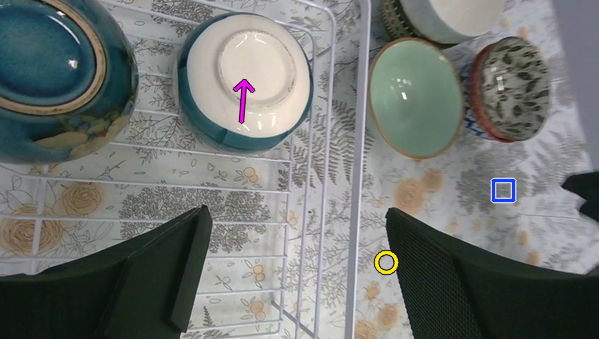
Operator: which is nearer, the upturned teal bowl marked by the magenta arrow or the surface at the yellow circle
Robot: upturned teal bowl marked by the magenta arrow
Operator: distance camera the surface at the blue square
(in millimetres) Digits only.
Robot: 426
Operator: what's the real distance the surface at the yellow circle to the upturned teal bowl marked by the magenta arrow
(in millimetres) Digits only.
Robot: 260
